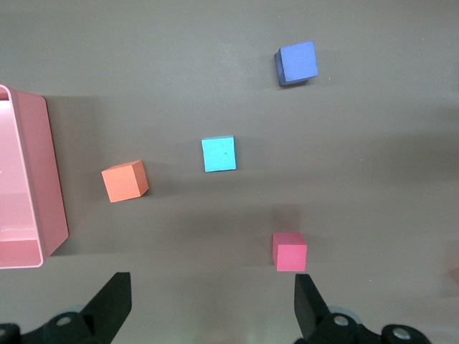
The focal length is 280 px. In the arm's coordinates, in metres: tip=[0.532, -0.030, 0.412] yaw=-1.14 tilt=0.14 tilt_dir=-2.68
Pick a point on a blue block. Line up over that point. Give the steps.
Blue block: pixel (219, 152)
Going straight down, the gripper lands at: (225, 164)
Gap right in the picture ≈ -0.011 m
Gap up in the picture ≈ 0.022 m
Picture right, in the arm's axes = (cos(yaw), sin(yaw)) = (cos(-1.14), sin(-1.14)) = (0.418, -0.909)
Picture up, in the arm's axes = (-sin(yaw), cos(yaw)) = (0.909, 0.418)
Move = gap right * picture right + gap up * picture up = -0.011 * (0.418, -0.909) + 0.022 * (0.909, 0.418) = (0.015, 0.019) m
Goal = tip + move = (0.532, -0.030) + (0.015, 0.019) = (0.547, -0.011) m
Length of the move = sqrt(0.015^2 + 0.019^2) = 0.024 m
Lined up before moving (within 0.02 m)? 0.024 >= 0.02, so no
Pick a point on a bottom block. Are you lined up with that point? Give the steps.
Bottom block: pixel (289, 245)
Going straight down, the gripper lands at: (225, 164)
Gap right in the picture ≈ 0.123 m
Gap up in the picture ≈ -0.166 m
Picture right, in the arm's axes = (cos(yaw), sin(yaw)) = (cos(-1.14), sin(-1.14)) = (0.418, -0.909)
Picture up, in the arm's axes = (-sin(yaw), cos(yaw)) = (0.909, 0.418)
Move = gap right * picture right + gap up * picture up = 0.123 * (0.418, -0.909) + (-0.166) * (0.909, 0.418) = (-0.099, -0.181) m
Goal = tip + move = (0.532, -0.030) + (-0.099, -0.181) = (0.433, -0.211) m
Length of the move = sqrt((-0.099)^2 + (-0.181)^2) = 0.206 m
Lined up (within 0.02 m)? 0.206 >= 0.02, so no
